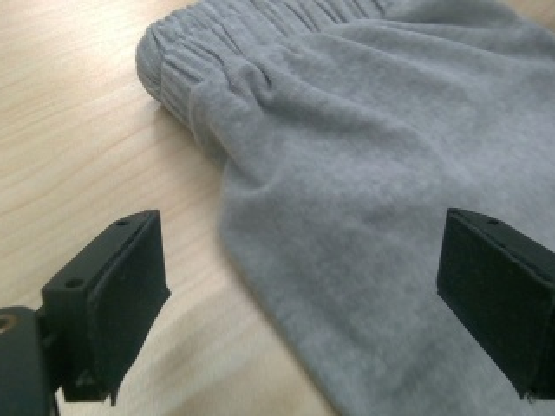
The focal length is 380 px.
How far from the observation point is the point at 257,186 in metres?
0.120

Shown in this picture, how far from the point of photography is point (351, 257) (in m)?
0.114

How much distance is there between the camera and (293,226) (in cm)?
11.4

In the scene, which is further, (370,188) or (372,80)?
(372,80)

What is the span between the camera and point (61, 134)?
168mm

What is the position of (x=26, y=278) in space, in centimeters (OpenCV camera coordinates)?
(-9.2, 2.6, 13.4)

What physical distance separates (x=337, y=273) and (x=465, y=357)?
44mm

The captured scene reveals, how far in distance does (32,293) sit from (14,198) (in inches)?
1.71

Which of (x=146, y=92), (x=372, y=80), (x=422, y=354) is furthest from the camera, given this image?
(x=146, y=92)

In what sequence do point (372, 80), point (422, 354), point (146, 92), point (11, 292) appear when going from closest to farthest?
point (422, 354) < point (11, 292) < point (372, 80) < point (146, 92)

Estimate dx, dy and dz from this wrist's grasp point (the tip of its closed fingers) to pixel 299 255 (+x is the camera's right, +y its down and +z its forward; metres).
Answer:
(0.001, 0.007, 0.002)

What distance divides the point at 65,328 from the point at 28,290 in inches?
3.50

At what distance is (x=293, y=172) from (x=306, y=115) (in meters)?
0.025

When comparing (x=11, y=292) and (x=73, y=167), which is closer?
(x=11, y=292)

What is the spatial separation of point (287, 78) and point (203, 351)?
0.323ft

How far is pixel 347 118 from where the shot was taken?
0.131 metres

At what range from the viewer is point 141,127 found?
175 millimetres

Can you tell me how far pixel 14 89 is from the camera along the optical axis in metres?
0.178

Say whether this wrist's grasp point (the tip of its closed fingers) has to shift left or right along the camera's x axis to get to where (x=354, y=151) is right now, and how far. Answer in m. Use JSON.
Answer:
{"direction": "right", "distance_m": 0.020}

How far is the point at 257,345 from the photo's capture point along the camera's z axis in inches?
5.22

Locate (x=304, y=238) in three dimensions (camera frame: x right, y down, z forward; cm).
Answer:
(0.8, 0.9, 11.4)

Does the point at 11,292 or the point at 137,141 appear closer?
the point at 11,292

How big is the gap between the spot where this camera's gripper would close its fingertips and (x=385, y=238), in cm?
2.7

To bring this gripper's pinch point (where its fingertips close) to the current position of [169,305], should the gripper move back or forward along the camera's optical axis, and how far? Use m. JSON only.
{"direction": "forward", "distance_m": 0.022}

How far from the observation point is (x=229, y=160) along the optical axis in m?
0.139

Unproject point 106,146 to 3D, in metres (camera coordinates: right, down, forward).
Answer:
(-0.077, -0.028, 0.167)

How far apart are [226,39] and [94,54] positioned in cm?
9.4
